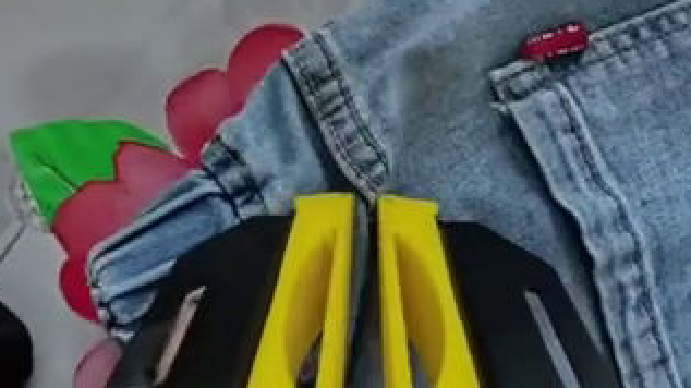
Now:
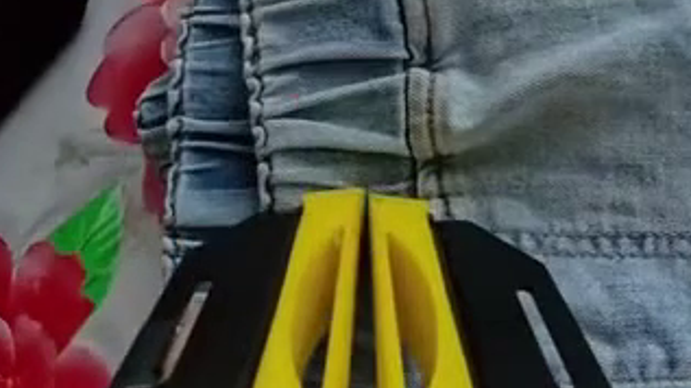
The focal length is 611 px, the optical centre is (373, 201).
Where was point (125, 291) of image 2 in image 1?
out of view
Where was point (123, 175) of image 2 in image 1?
out of view
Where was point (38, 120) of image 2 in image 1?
out of view
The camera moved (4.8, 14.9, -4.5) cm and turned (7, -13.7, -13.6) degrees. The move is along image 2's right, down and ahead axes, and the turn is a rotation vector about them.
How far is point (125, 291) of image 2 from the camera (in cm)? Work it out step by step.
In image 1: out of view, so can't triangulate
Estimated depth ≈ 23.9 cm
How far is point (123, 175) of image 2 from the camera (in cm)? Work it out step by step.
In image 1: out of view, so can't triangulate
Estimated depth ≈ 25.0 cm
